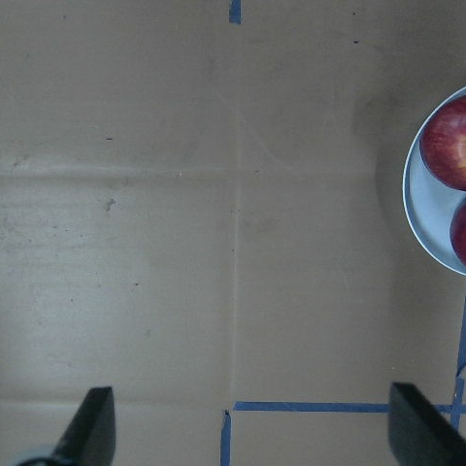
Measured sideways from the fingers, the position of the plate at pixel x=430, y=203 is 7.1 inches right.
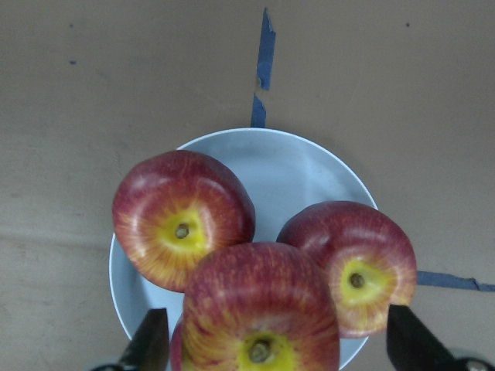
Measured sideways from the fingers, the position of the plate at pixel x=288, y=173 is 0.5 inches right.
